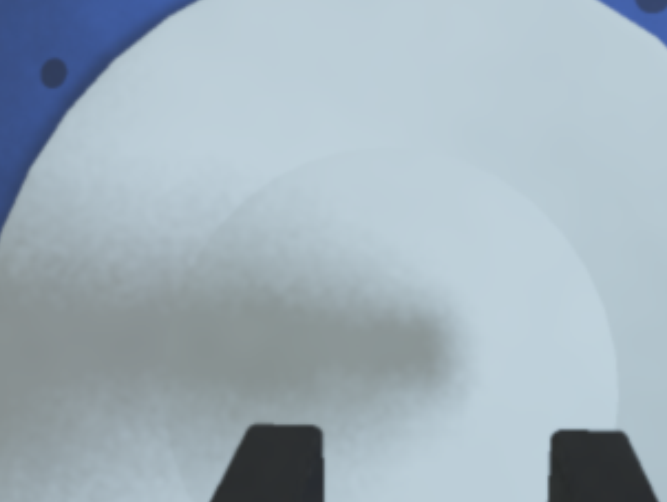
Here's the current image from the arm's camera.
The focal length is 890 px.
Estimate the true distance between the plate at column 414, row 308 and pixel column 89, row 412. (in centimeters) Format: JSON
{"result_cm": 9.5}

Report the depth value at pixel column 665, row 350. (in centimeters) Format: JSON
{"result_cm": 20.2}

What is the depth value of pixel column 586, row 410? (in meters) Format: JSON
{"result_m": 0.212}

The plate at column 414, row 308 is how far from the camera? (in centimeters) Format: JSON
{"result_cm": 22.9}

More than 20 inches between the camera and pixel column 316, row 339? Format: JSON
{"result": false}

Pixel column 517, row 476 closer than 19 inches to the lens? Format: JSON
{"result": true}

